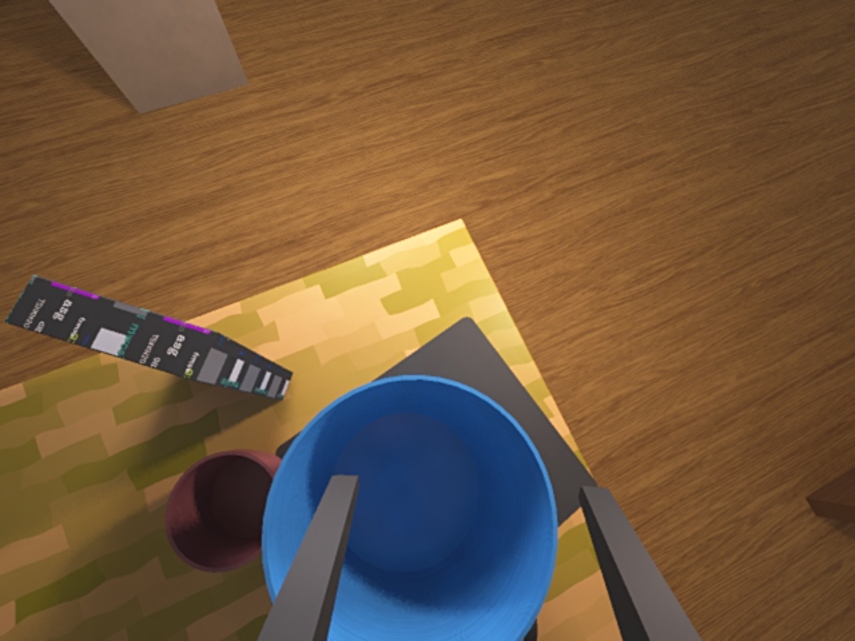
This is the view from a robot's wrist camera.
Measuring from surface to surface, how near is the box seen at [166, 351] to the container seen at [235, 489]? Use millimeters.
59 mm
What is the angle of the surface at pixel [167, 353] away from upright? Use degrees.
90 degrees
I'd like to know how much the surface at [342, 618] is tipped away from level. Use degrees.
82 degrees
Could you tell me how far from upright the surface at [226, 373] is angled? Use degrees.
0 degrees
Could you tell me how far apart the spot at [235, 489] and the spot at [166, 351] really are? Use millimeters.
271 mm
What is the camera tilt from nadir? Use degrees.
15 degrees
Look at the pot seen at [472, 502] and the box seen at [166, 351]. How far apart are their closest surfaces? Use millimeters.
72 mm
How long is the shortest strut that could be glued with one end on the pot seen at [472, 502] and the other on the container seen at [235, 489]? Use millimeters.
20 mm
